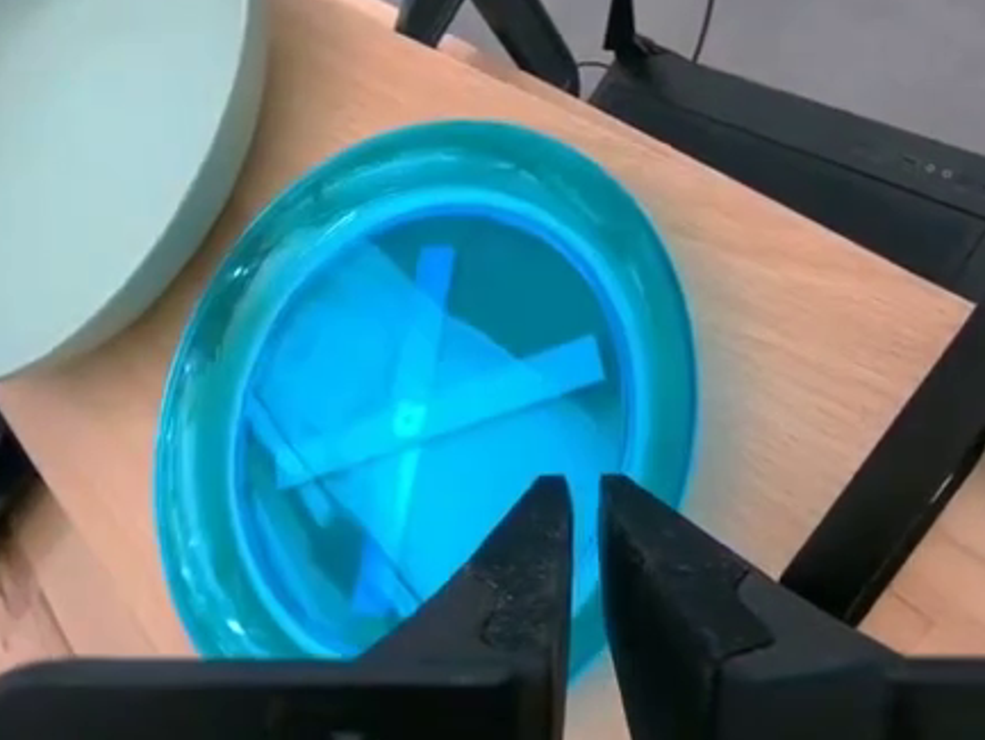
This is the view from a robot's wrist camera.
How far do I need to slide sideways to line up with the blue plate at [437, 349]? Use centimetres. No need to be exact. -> Left: 3 cm
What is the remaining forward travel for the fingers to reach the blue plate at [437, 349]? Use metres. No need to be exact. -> 0.09 m
